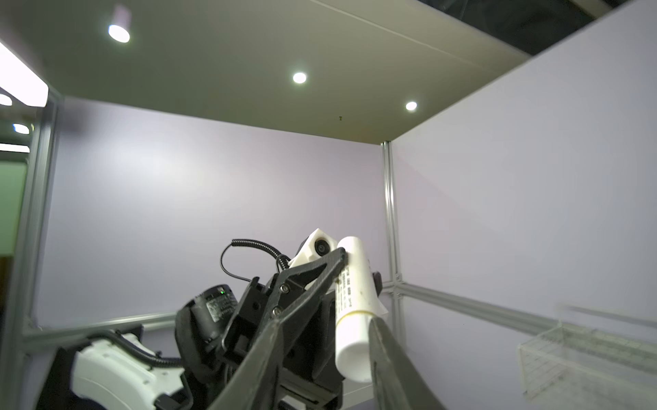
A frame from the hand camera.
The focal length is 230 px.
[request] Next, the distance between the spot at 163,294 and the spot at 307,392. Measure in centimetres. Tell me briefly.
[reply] About 63.1 cm.
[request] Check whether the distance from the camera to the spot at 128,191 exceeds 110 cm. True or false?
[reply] False
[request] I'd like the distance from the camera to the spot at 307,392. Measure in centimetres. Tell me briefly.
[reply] About 16.3 cm from the camera.
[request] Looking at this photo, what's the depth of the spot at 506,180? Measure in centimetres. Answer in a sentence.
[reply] Its depth is about 56.5 cm.
